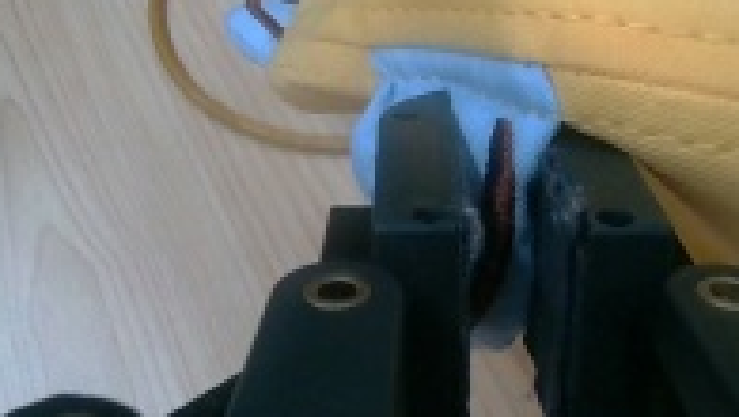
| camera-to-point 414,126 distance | 9.6 centimeters. |
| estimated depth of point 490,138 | 10.0 centimeters. |
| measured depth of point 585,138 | 9.6 centimeters. |
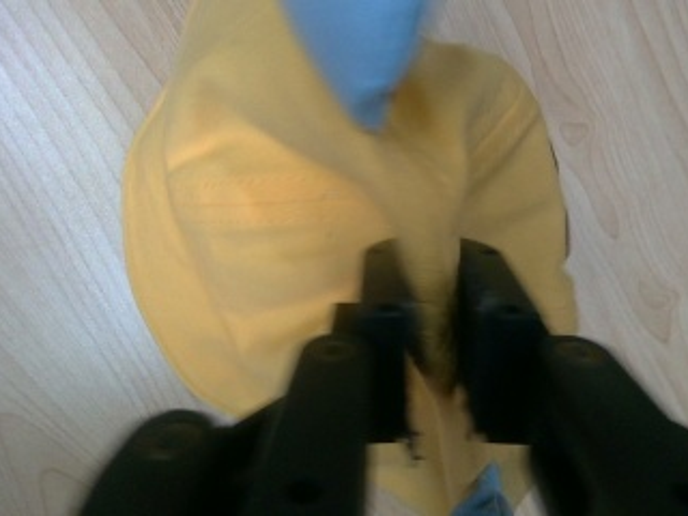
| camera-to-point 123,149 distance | 19.8 centimeters. |
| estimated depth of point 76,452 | 21.0 centimeters. |
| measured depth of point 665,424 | 5.4 centimeters. |
